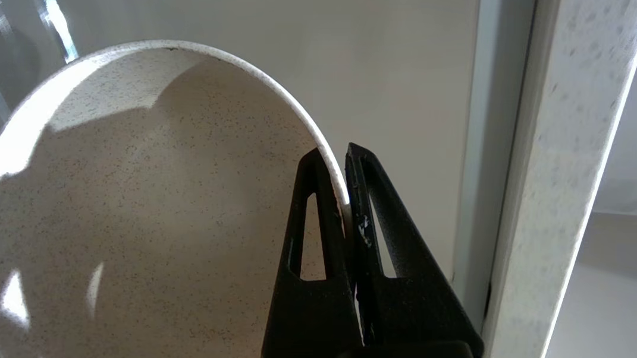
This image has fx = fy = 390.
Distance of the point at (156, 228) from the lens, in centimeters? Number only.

18.6

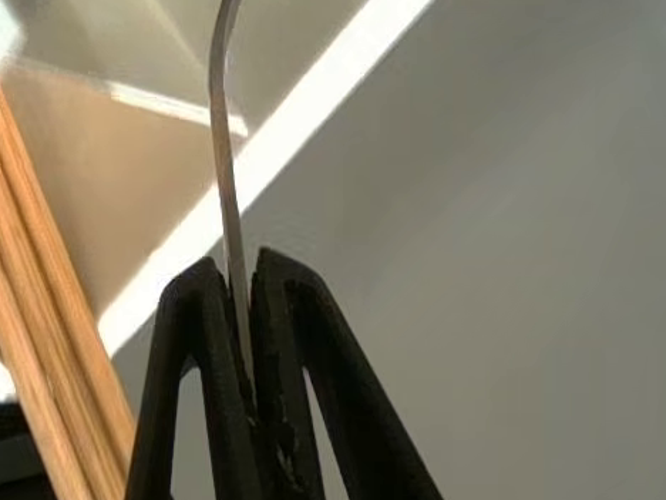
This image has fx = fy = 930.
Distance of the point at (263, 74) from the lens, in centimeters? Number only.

18.6

